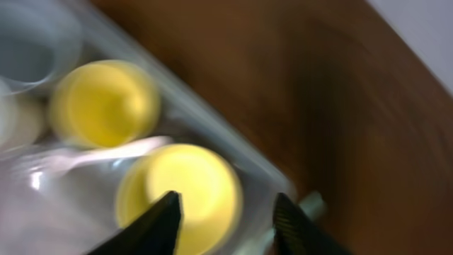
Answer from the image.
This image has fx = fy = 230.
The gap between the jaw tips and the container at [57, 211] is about 10.5 inches.
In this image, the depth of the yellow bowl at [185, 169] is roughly 10.5 inches.
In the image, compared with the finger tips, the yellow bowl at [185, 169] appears higher.
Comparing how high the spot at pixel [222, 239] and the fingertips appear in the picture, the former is lower.
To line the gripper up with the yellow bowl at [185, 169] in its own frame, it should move 1.8 inches left and 3.4 inches down.
